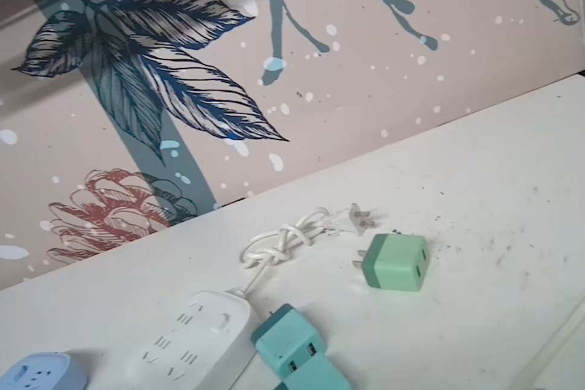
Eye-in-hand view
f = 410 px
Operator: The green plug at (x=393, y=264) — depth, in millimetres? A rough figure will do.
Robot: 323
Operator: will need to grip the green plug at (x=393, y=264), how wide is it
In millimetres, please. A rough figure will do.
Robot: 53
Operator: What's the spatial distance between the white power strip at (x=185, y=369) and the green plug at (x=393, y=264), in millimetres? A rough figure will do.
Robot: 177
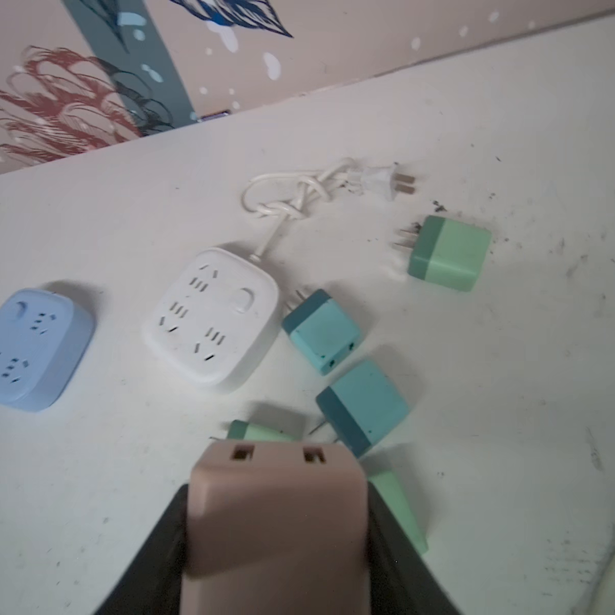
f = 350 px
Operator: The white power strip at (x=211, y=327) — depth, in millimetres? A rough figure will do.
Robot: 262
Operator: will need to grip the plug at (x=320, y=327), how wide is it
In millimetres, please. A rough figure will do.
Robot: 47
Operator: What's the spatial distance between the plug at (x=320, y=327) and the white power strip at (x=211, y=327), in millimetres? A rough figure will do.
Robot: 82
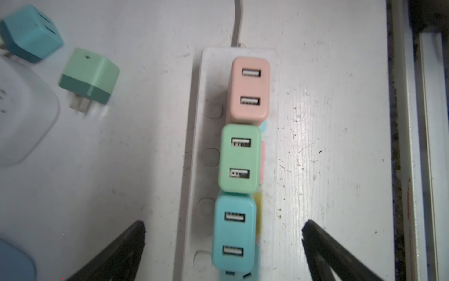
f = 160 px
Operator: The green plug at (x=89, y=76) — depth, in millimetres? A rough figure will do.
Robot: 164
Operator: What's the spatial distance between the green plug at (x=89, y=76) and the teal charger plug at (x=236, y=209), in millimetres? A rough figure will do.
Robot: 190
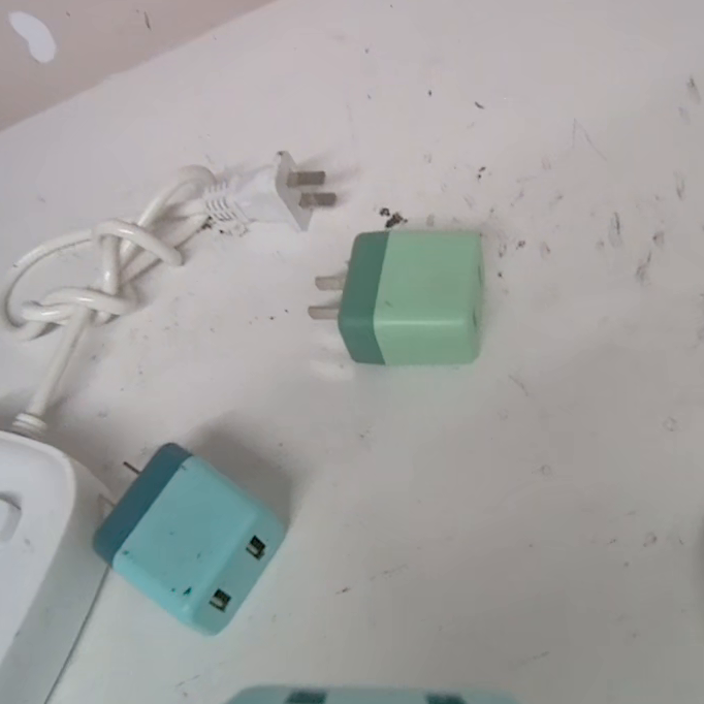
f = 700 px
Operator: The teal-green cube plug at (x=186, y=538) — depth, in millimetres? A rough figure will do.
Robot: 210
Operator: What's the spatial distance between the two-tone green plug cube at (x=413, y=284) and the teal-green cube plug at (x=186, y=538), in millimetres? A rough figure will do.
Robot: 106
